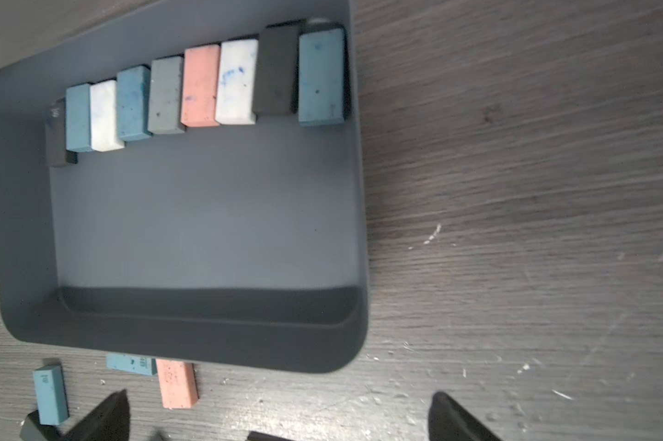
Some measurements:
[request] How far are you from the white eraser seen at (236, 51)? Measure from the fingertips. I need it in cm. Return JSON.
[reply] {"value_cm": 18.1}
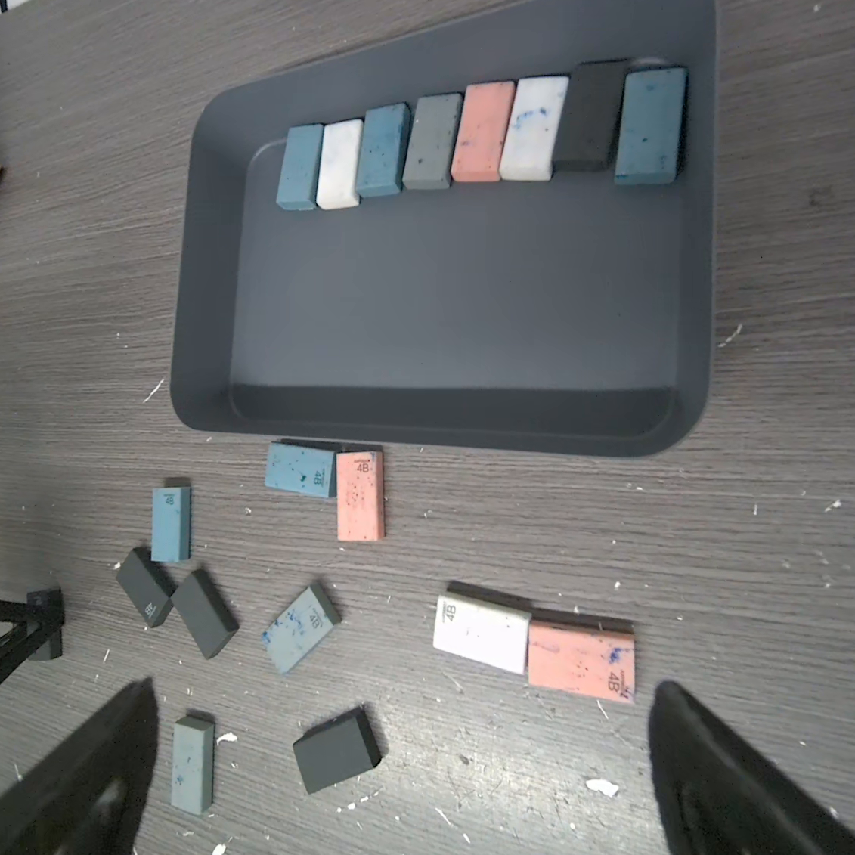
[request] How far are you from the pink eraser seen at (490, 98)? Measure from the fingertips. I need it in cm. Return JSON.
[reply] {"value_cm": 26.0}
